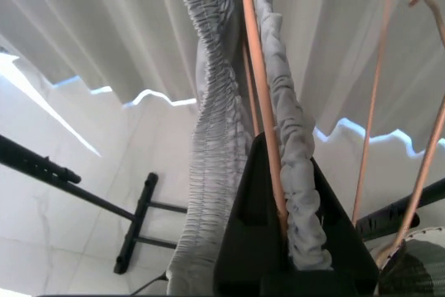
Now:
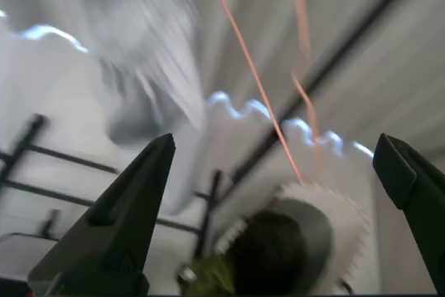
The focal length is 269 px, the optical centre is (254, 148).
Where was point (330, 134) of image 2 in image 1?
[438, 143]
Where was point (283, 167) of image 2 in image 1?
[387, 191]
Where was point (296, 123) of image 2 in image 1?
[393, 136]
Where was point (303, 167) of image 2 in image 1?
[411, 186]
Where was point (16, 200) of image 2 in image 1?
[146, 255]
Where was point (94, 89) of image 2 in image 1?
[189, 142]
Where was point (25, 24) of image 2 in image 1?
[129, 97]
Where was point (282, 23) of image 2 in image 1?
[367, 44]
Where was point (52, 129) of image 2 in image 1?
[163, 187]
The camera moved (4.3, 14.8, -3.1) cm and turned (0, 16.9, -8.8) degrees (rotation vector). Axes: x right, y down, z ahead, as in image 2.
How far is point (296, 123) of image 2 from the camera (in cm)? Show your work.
Same point in image 1: (393, 136)
Lens distortion: small
With the camera's turn undone = (393, 136) rotated by (0, -16.9, 8.8) degrees = (304, 151)
Disparity in y = 151 - 123 = 28 px
Pixels from centre = 151 - 148 = 3 px
Depth = (focal length · move down - pixels from centre · move ahead) / disparity = (269 · 14.8 - 3 · (-3.1)) / 28 = (3981.2 - (-9.3)) / 28 = 3990.5 / 28 = 142.5 cm
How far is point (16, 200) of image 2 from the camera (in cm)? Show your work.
Same point in image 1: (146, 255)
Lens distortion: too large to triangulate
Depth ≈ 88.5 cm
